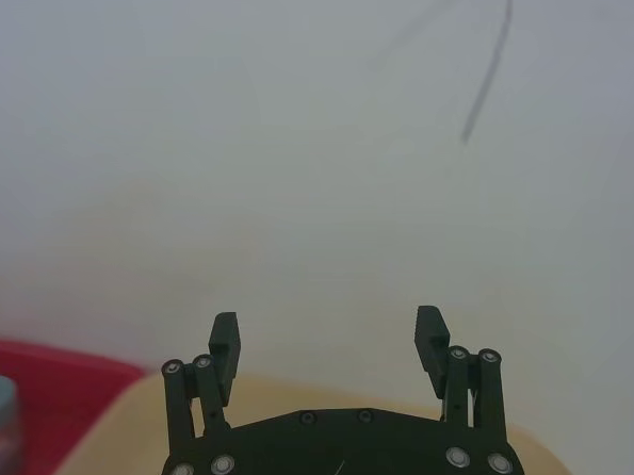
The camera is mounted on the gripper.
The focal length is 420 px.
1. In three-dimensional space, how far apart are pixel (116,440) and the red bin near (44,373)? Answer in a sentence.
Measured in 3D, the distance from pixel (116,440) to the red bin near (44,373) is 107 millimetres.
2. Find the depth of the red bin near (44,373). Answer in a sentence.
By my estimate, the red bin near (44,373) is 363 millimetres from the camera.
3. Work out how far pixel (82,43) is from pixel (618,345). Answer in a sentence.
The Euclidean distance from pixel (82,43) to pixel (618,345) measures 407 millimetres.
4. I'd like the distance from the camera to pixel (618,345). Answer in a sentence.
In this image, the depth of pixel (618,345) is roughly 277 millimetres.
